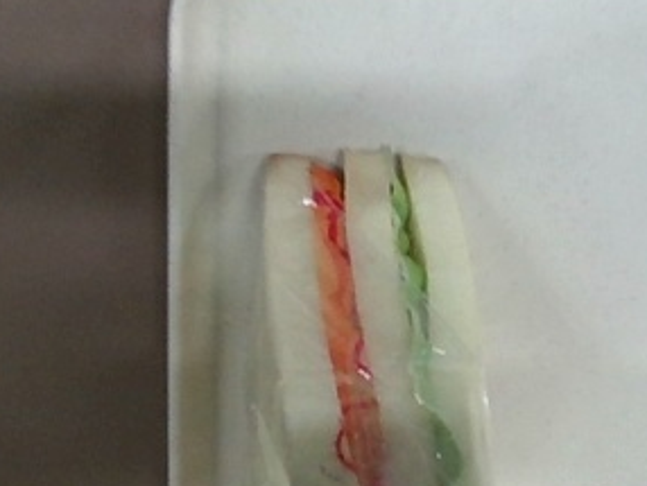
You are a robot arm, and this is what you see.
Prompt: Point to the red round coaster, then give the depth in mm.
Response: This image doesn't seem to have a red round coaster in it.

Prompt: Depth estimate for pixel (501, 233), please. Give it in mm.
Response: In camera coordinates, pixel (501, 233) has a depth of 242 mm.

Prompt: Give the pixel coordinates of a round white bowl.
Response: I can't tell, because I don't see any round white bowl.

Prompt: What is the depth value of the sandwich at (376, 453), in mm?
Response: The range from the camera to the sandwich at (376, 453) is 184 mm.

